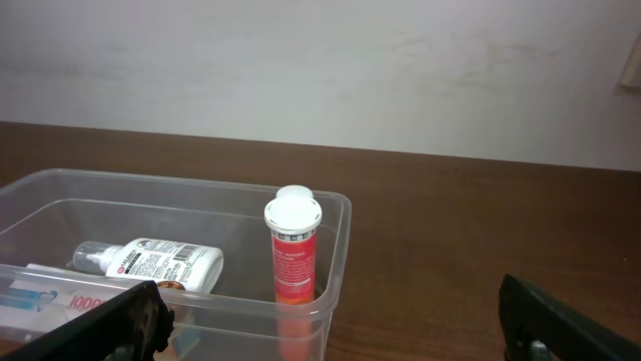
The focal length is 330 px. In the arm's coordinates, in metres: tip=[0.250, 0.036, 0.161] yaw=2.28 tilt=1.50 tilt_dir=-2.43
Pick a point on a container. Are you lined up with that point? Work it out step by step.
Container: pixel (65, 207)
Going straight down, the gripper lands: below the image
Offset right in the image ≈ -0.273 m
Offset up in the image ≈ 0.222 m
Image right, in the arm's axes = (cos(yaw), sin(yaw)) = (cos(2.28), sin(2.28)) = (-0.651, 0.759)
Image up, in the arm's axes = (-sin(yaw), cos(yaw)) = (-0.759, -0.651)
Move = offset right × image right + offset up × image up = -0.273 × (-0.651, 0.759) + 0.222 × (-0.759, -0.651) = (0.009, -0.352) m
New position = tip + move = (0.250, 0.036) + (0.009, -0.352) = (0.259, -0.316) m
Length of the move = √(0.009² + (-0.352)²) = 0.352 m
Lined up (within 0.02 m)? 0.352 ≥ 0.02, so no
